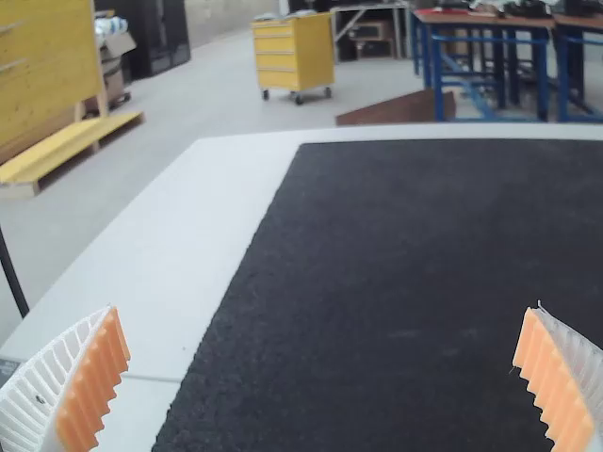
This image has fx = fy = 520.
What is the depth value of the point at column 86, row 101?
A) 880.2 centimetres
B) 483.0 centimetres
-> B) 483.0 centimetres
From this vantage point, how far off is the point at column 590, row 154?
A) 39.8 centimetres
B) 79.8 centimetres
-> B) 79.8 centimetres
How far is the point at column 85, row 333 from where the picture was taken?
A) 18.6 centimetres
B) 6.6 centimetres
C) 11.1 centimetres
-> C) 11.1 centimetres
